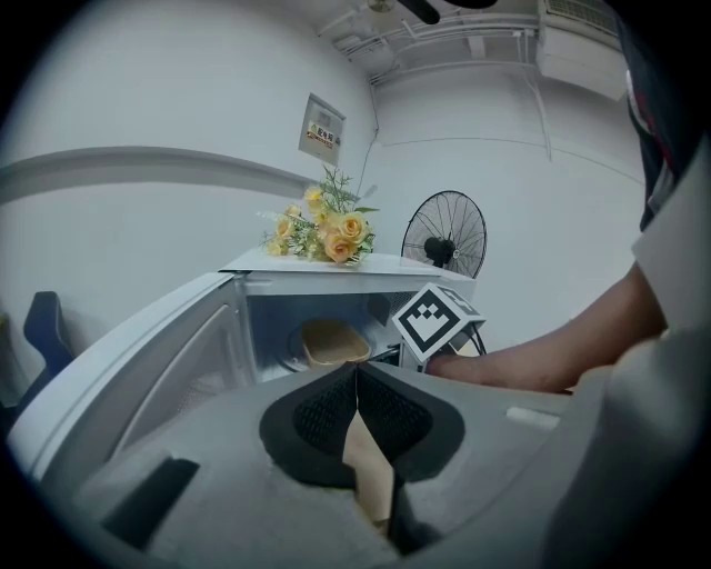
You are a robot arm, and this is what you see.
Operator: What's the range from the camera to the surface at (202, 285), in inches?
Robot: 4.6 inches
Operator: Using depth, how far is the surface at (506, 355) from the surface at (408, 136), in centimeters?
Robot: 206.6 centimeters
